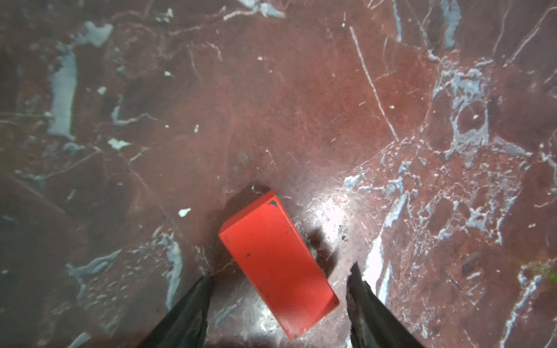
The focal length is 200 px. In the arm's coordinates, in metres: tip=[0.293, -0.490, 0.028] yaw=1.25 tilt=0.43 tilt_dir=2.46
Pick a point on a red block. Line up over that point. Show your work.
Red block: pixel (274, 262)
Going straight down, the gripper lands at: (278, 283)
Error right in the picture: about -0.003 m
Error up in the picture: about 0.014 m
Picture right, in the arm's axes = (cos(yaw), sin(yaw)) = (cos(1.25), sin(1.25)) = (0.315, 0.949)
Picture up, in the arm's axes = (-sin(yaw), cos(yaw)) = (-0.949, 0.315)
Move = error right * picture right + error up * picture up = -0.003 * (0.315, 0.949) + 0.014 * (-0.949, 0.315) = (-0.014, 0.002) m
Target = tip + move = (0.293, -0.490) + (-0.014, 0.002) = (0.279, -0.488) m
Distance to move = sqrt((-0.014)^2 + 0.002^2) = 0.014 m
Lined up before the move (within 0.02 m)? 0.014 < 0.02, so yes
